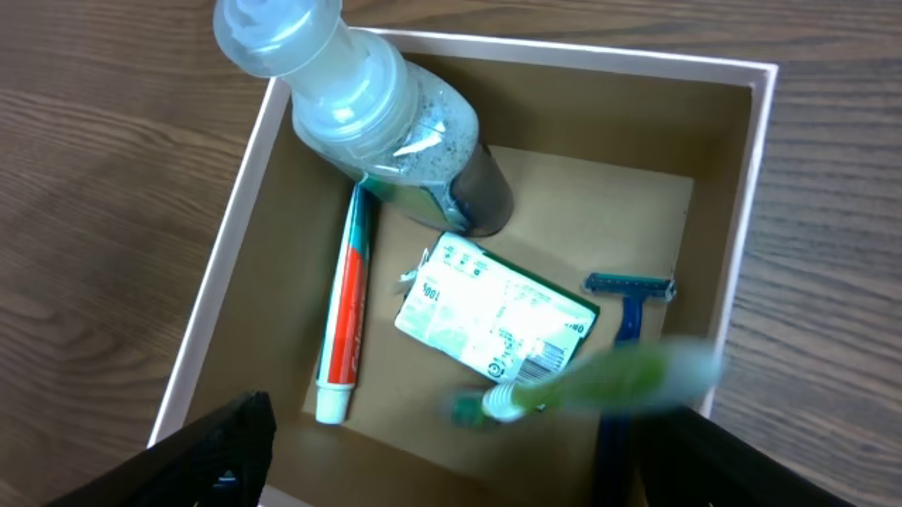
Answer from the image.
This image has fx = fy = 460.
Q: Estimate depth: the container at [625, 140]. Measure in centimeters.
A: Around 21.7 centimetres.
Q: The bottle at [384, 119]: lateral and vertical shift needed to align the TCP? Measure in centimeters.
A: 2.1 centimetres left; 4.8 centimetres up.
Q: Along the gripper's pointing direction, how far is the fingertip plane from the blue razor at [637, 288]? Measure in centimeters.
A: Around 12.9 centimetres.
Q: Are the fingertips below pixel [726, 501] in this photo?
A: No.
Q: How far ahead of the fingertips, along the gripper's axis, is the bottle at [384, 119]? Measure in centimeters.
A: Around 8.5 centimetres.
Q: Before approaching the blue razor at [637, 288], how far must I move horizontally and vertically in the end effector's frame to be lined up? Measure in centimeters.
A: 9.5 centimetres right; 4.0 centimetres down.
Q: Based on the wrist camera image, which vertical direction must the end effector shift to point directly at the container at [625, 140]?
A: Up.
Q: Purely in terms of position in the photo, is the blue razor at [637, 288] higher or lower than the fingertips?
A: Higher.
